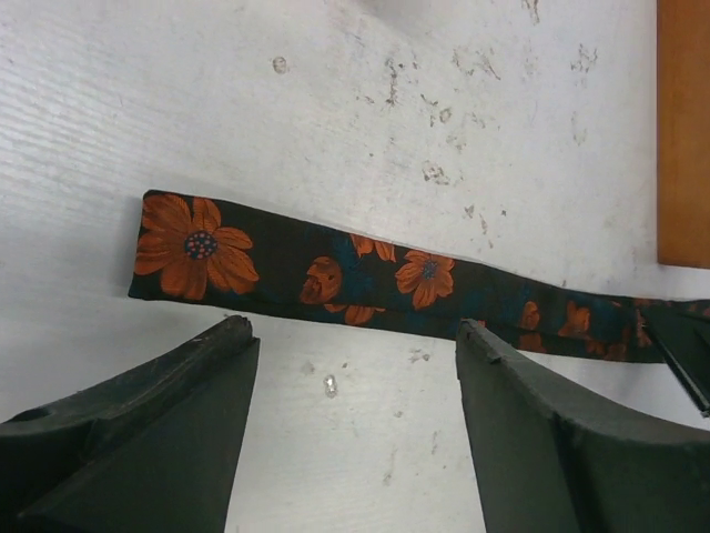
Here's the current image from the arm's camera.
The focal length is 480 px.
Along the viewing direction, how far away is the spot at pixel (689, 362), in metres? 0.323m or so.
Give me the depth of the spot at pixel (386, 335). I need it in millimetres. About 250mm from the camera.
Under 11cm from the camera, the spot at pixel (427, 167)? no
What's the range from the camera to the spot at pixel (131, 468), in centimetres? Depth: 7.5cm.
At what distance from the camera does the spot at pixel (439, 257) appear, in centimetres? 26.2cm, roughly.
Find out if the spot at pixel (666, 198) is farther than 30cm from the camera yes
